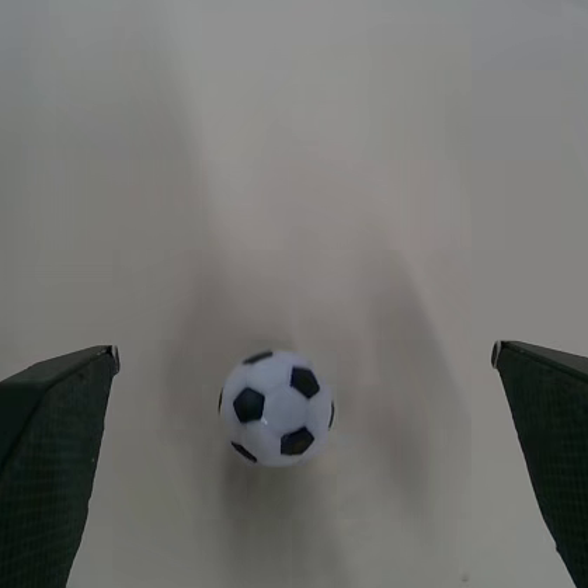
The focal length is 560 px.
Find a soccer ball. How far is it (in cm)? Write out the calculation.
Location: (275, 406)
Edge pixels: (258, 352), (295, 463)
Size in pixels = √((295 − 258)² + (463 − 352)²) = 117 px
Physical size ≈ 2.5 cm
Depth = focal length × physical size / size in pixels = 560 × 2.5 / 117 = 12.0 cm
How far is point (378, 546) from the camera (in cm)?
11.3
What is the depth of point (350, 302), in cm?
13.8
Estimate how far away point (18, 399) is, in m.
0.070
